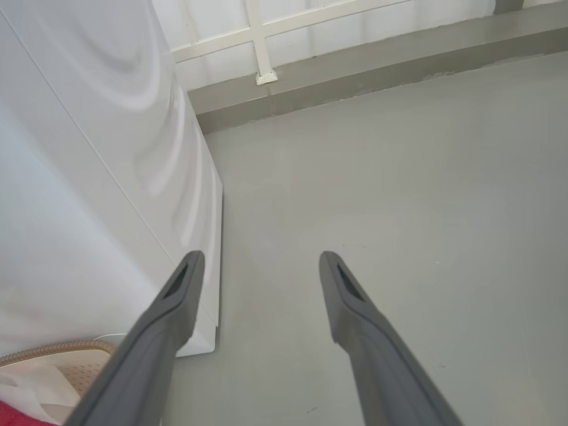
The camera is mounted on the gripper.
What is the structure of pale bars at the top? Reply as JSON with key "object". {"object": "railing"}
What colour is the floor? Grey
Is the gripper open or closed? The gripper is open.
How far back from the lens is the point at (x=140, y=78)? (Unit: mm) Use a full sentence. The photo places the point at (x=140, y=78) at a depth of 330 mm.
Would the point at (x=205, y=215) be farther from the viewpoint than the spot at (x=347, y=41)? no
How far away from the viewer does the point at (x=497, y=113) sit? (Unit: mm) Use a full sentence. The photo places the point at (x=497, y=113) at a depth of 713 mm.
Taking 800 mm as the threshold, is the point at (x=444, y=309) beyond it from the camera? no
